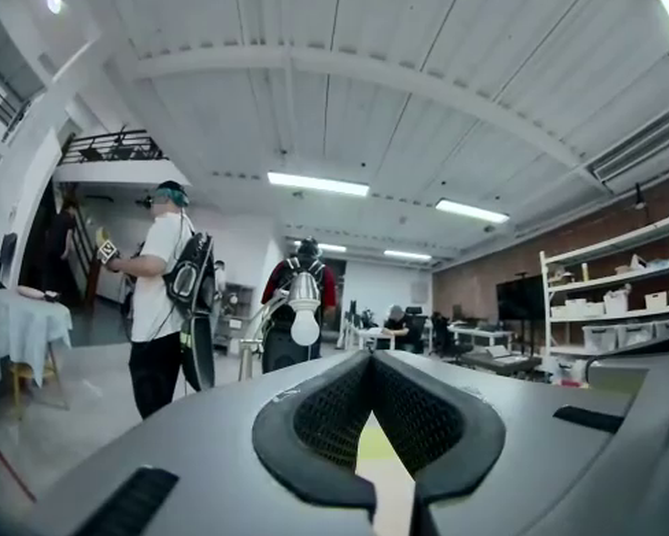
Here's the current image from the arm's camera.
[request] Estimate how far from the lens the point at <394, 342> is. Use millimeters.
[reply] about 3167 mm
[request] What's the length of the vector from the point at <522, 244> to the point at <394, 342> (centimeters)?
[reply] about 326.7 cm
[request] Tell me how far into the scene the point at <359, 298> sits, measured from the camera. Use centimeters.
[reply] about 516.6 cm
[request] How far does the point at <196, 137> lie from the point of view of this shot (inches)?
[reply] about 87.5 in
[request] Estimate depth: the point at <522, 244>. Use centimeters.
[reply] about 312.9 cm
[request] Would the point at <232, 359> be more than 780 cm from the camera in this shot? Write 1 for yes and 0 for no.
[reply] 0
